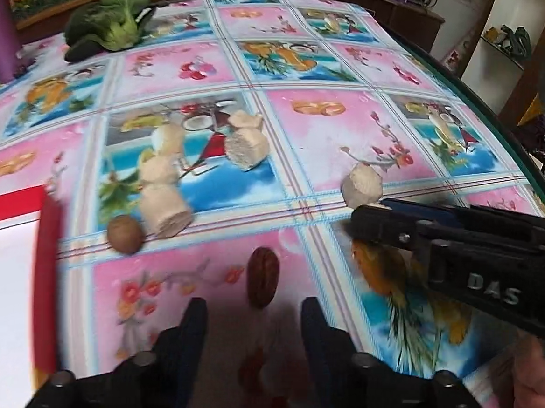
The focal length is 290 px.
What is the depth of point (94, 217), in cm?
16.6
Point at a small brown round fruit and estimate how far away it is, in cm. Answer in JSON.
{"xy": [124, 233], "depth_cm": 14.2}
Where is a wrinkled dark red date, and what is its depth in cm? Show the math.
Position in the image: (264, 264)
Endpoints: (261, 309), (264, 247)
Apparent size = sqrt((264 - 261)^2 + (309 - 247)^2) = 62 px
True size ≈ 3.1 cm
Depth = focal length * true size / apparent size = 290 * 3.1 / 62 = 14.5 cm
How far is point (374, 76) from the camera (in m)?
0.298
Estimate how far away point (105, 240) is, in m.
0.158
